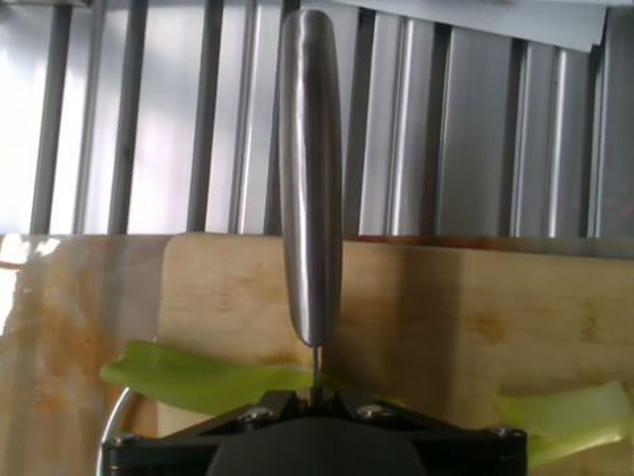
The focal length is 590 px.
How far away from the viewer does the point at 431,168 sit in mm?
308

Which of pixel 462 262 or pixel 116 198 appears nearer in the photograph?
pixel 462 262

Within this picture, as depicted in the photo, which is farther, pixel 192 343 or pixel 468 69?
pixel 468 69

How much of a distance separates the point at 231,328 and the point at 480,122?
0.164 meters

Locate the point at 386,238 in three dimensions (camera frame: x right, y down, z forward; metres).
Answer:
(0.036, 0.000, 0.306)

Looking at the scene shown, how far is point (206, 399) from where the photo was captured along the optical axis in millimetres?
274

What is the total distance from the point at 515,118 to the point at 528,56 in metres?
0.033

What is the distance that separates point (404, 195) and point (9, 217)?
0.205 m

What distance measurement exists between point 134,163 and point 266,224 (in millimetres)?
76

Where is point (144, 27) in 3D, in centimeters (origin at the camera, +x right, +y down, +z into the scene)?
(-9.1, -11.1, 31.7)

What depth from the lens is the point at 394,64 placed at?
1.022 feet

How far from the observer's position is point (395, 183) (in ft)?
1.011

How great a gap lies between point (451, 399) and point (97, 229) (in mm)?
197

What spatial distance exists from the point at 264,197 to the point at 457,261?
0.338ft

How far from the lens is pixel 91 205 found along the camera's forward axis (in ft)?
1.026

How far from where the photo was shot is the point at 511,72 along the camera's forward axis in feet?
1.016

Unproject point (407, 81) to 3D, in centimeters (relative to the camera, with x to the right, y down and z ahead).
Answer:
(4.7, -8.2, 31.1)

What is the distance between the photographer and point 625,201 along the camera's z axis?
0.304 metres

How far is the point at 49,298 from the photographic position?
0.309 m

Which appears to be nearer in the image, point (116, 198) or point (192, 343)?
point (192, 343)

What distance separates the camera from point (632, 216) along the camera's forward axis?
303 mm
